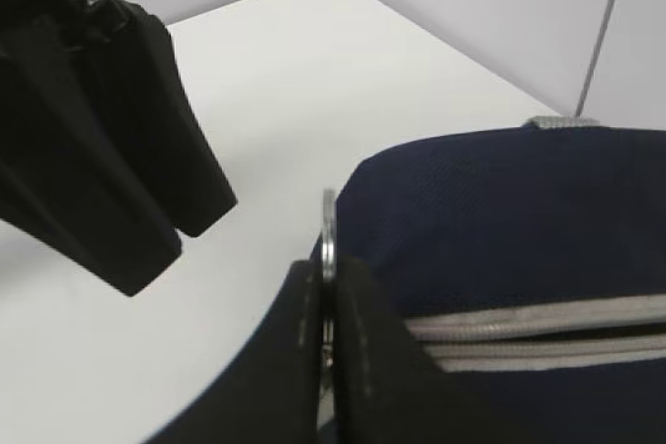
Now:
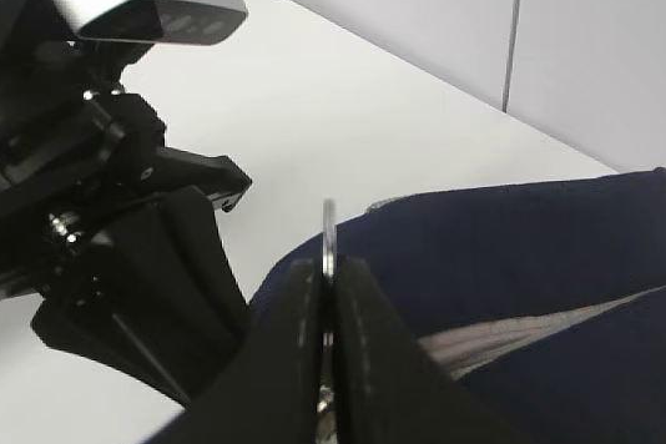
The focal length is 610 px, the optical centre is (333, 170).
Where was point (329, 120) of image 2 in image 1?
[387, 110]
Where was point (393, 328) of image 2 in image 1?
on the gripper
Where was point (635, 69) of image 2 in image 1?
out of view
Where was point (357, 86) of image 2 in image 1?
[420, 80]
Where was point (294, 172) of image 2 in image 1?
[345, 158]
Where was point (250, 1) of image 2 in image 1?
out of view
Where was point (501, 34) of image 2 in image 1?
[586, 38]
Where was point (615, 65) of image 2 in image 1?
out of view
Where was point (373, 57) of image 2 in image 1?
[440, 54]
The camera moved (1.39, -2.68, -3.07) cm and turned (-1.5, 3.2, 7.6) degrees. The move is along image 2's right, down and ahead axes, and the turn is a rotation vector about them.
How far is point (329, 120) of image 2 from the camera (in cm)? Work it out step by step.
In image 1: (387, 110)
Lens distortion: small
Corrected for the turn = (387, 110) rotated by (1.5, -3.2, -7.6) degrees = (344, 90)
Parallax in y = 90 − 120 = -30 px
Pixels from centre = 90 − 170 = -80 px
Depth = (focal length × move down − pixels from centre × move ahead) ÷ parallax = (610 × (-2.68) − (-80) × (-3.07)) ÷ (-30) = (-1634.8 − 245.6) ÷ (-30) = -1880.4 ÷ (-30) = 62.7 cm
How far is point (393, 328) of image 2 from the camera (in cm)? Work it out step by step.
In image 1: it moves with the camera, so can't triangulate
Estimated depth ≈ 9.0 cm
